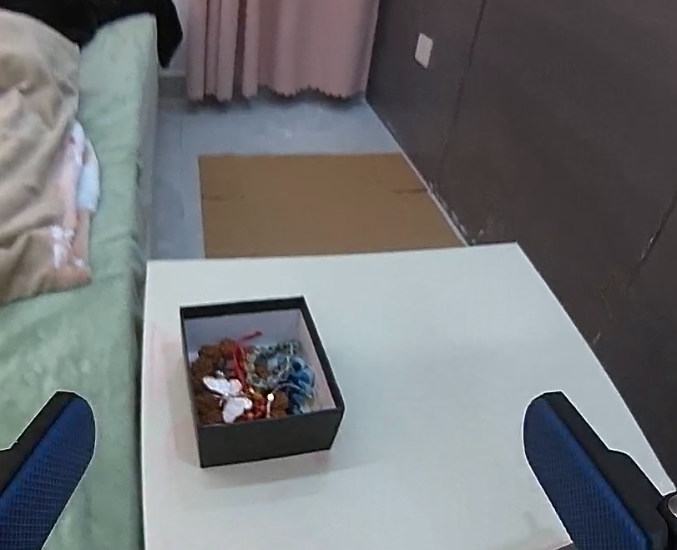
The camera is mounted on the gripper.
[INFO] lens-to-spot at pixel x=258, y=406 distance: 0.38 m
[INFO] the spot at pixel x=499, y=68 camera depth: 1.15 m
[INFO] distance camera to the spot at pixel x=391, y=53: 1.74 m
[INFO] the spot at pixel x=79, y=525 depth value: 0.30 m
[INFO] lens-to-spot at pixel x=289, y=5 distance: 1.61 m
